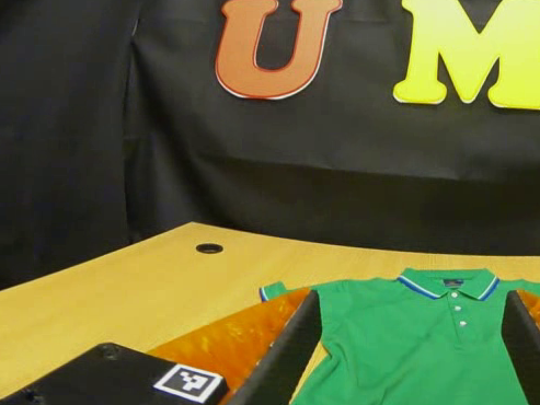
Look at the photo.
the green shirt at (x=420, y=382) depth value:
29.7 centimeters
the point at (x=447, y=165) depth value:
58.5 centimeters
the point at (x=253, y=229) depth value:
78.8 centimeters
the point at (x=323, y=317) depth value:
44.2 centimeters
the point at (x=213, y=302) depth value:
49.9 centimeters
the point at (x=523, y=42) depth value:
46.4 centimeters
